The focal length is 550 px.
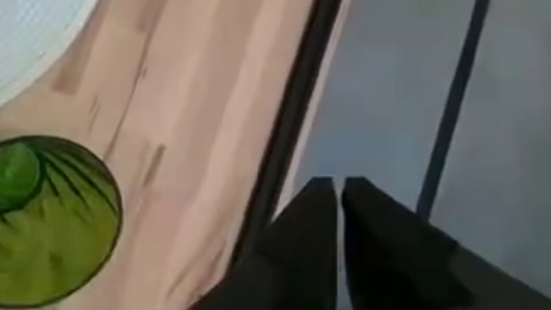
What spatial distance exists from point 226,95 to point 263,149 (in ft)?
0.216

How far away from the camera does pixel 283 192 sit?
1.713ft

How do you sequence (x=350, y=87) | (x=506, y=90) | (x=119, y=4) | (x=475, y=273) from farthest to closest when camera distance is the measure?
(x=506, y=90) > (x=350, y=87) > (x=119, y=4) > (x=475, y=273)

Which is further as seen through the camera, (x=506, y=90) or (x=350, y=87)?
(x=506, y=90)

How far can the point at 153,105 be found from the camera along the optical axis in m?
0.468

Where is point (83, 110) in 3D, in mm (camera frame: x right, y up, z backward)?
(-153, 35, -439)

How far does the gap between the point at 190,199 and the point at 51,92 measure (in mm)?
151

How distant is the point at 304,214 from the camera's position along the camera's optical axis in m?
0.086

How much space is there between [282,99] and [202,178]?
110 mm

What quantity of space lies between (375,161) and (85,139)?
1344 mm

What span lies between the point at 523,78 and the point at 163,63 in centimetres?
188.7

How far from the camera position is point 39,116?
16.62 inches

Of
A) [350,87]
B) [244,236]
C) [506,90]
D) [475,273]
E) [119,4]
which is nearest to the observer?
[475,273]

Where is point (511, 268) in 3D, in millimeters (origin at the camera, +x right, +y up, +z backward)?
(906, -435, -2133)

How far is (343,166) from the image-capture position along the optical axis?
1638 millimetres

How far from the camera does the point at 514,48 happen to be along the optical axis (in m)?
1.996

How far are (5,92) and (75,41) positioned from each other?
0.064m

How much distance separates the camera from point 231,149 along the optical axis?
1.686 feet

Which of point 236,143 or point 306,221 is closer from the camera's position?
point 306,221

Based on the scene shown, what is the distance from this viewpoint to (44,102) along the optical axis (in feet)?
1.387

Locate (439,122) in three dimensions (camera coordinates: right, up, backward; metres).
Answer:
(0.551, 0.109, -1.834)

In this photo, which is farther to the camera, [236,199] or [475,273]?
[236,199]

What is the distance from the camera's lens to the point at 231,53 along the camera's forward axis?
0.501 m
